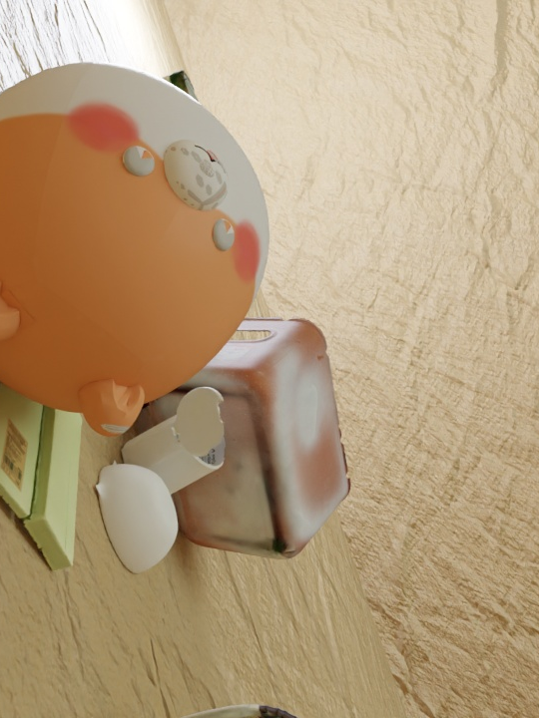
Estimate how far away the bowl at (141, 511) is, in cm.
94.2
